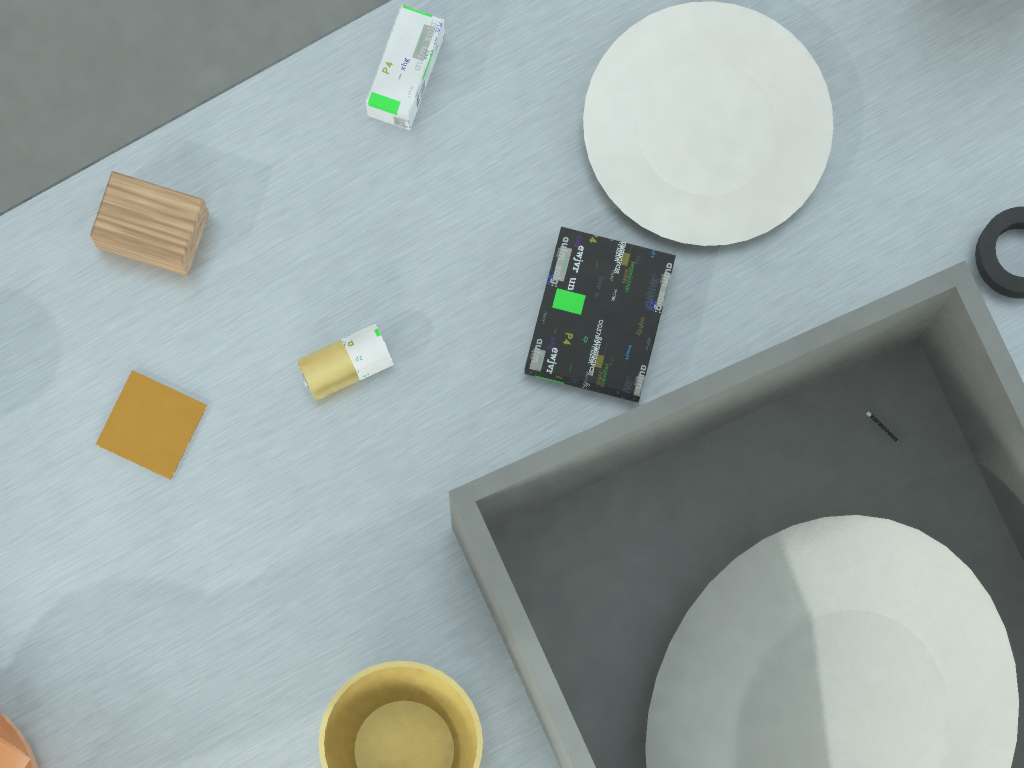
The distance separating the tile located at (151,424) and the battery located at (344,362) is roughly 0.12 m.
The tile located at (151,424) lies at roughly 2.01 m from the camera.
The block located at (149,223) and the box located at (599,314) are 0.26 m apart.
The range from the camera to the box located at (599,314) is 2.00 m.
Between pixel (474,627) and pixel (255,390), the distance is 0.19 m.
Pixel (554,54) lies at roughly 2.05 m from the camera.
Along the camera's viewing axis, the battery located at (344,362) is 2.00 m out.
